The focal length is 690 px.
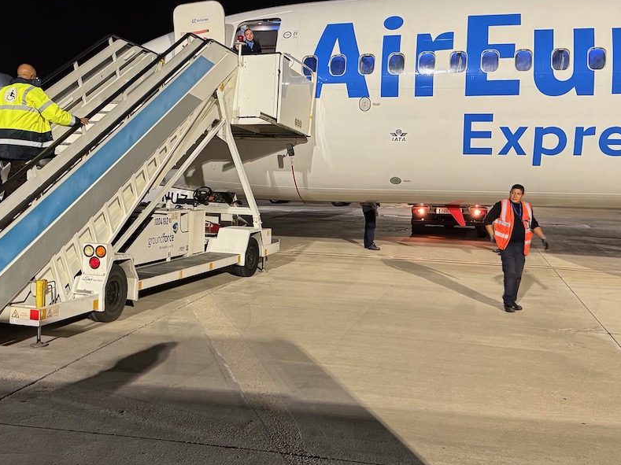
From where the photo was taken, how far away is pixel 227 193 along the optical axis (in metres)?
14.8

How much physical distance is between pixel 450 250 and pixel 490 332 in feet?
22.9

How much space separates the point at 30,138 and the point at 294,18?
6.07 metres

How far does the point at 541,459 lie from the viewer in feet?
15.2

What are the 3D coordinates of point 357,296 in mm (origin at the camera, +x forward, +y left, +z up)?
(9438, -631, -858)

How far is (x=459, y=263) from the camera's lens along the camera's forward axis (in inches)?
505

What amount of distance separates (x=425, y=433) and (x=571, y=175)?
23.8 feet

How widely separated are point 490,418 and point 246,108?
22.2 feet

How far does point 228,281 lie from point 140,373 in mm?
4493

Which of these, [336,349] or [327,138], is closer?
[336,349]

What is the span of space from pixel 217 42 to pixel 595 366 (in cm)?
728

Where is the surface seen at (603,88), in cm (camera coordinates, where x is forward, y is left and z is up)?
(1062, -443, 220)

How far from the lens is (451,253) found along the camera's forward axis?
14.1 metres

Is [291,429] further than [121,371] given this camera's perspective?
No

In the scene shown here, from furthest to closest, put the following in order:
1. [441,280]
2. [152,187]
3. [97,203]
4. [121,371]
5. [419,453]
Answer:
[441,280]
[152,187]
[97,203]
[121,371]
[419,453]

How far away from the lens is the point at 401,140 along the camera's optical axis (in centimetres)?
1147

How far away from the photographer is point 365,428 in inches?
199

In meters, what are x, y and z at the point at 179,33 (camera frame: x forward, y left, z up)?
(11.92, 2.31, 3.50)

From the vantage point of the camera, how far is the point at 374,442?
4.81 m

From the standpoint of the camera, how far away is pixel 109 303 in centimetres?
769

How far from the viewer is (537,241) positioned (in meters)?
16.4

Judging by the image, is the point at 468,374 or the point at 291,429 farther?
the point at 468,374

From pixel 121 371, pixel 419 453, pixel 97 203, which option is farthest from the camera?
pixel 97 203
